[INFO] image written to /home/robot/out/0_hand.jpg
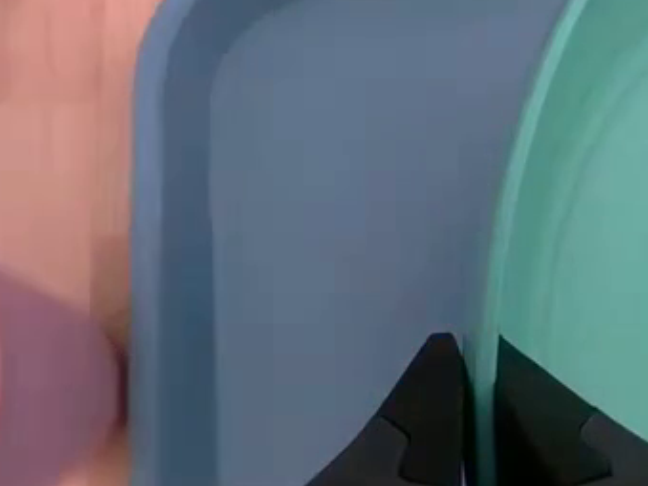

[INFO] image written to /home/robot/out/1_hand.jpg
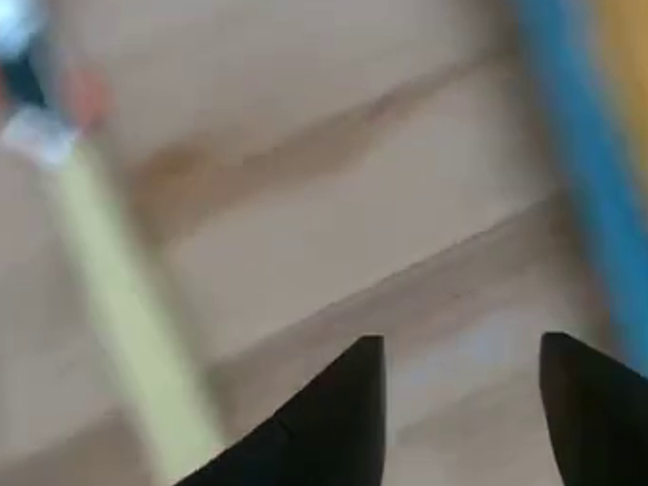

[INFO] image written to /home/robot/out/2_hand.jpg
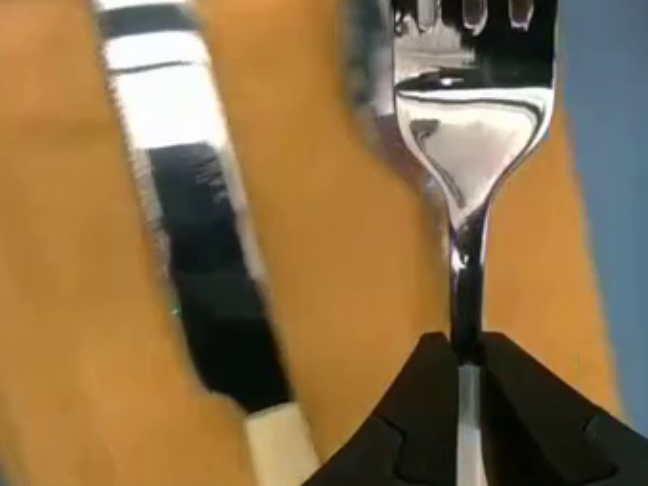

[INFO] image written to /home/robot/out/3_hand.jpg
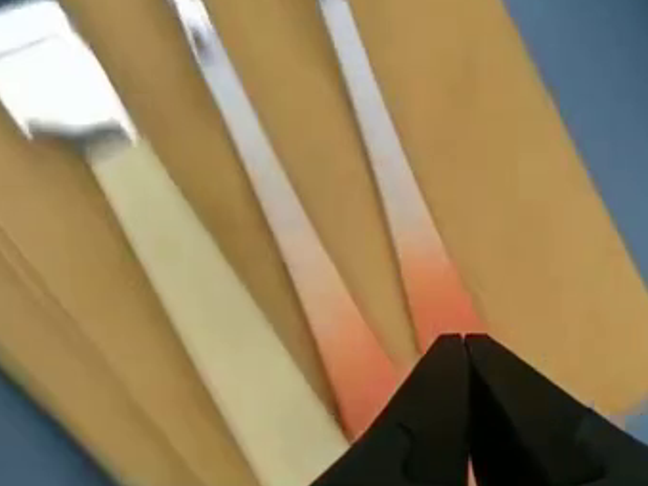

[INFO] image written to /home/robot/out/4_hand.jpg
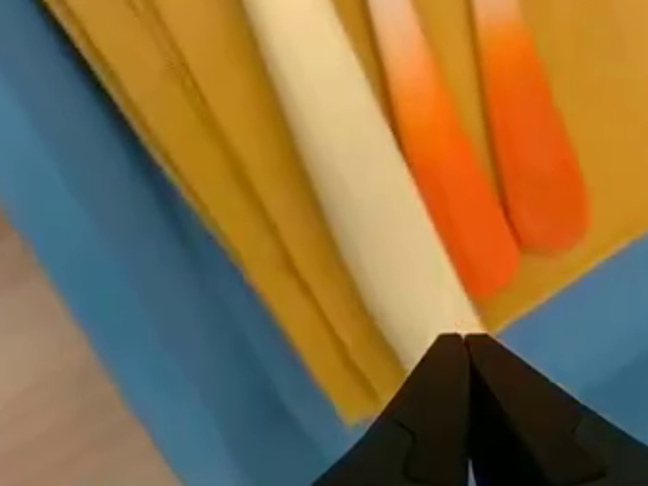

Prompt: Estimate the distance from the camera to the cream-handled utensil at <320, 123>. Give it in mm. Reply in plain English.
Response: The image puts the cream-handled utensil at <320, 123> at a depth of 118 mm.

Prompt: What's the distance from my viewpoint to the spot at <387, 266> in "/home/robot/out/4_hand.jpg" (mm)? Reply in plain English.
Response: Measured from the camera, the spot at <387, 266> in "/home/robot/out/4_hand.jpg" is 123 mm away.

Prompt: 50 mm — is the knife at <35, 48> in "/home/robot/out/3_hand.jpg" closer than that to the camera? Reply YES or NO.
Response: NO

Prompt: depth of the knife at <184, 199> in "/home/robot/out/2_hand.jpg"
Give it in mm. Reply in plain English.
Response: The range from the camera to the knife at <184, 199> in "/home/robot/out/2_hand.jpg" is 121 mm.

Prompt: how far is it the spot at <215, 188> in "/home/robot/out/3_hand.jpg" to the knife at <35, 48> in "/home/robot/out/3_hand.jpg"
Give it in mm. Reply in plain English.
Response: The Euclidean distance from the spot at <215, 188> in "/home/robot/out/3_hand.jpg" to the knife at <35, 48> in "/home/robot/out/3_hand.jpg" measures 38 mm.

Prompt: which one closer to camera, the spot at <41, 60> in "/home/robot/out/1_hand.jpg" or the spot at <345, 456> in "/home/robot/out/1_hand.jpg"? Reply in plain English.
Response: For the spot at <41, 60> in "/home/robot/out/1_hand.jpg" versus the spot at <345, 456> in "/home/robot/out/1_hand.jpg", closer to the camera is the spot at <345, 456> in "/home/robot/out/1_hand.jpg".

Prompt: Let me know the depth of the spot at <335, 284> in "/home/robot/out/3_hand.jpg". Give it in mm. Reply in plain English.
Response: Along the camera's viewing axis, the spot at <335, 284> in "/home/robot/out/3_hand.jpg" is 131 mm out.

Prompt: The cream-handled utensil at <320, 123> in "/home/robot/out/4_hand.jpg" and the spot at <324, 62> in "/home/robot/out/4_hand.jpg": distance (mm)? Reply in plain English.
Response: The cream-handled utensil at <320, 123> in "/home/robot/out/4_hand.jpg" and the spot at <324, 62> in "/home/robot/out/4_hand.jpg" sit about 11 mm from each other.

